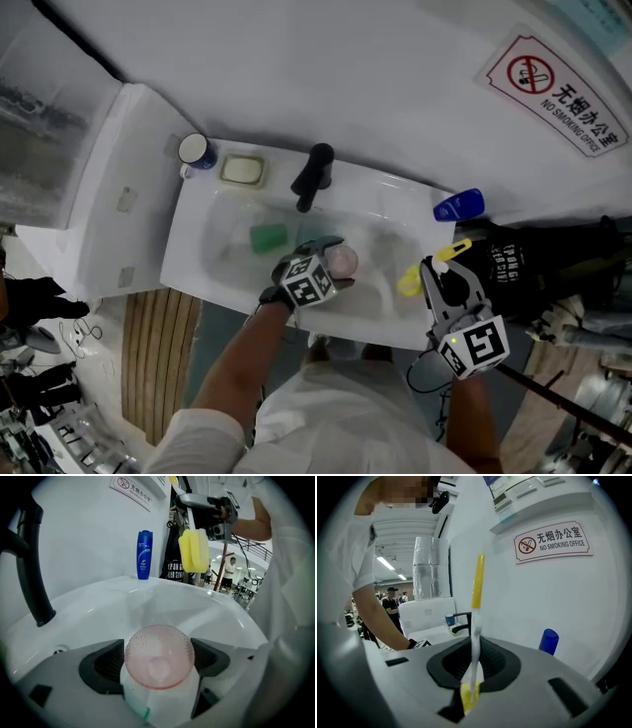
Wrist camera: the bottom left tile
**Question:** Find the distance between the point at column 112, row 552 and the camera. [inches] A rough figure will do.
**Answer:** Roughly 8 inches

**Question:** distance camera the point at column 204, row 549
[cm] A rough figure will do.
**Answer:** Roughly 11 centimetres

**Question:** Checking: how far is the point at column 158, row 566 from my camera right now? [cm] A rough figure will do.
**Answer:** Roughly 47 centimetres

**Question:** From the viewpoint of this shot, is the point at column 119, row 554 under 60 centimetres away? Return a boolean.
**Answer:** True

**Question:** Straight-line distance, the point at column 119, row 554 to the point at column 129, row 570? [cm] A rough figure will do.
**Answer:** Roughly 8 centimetres

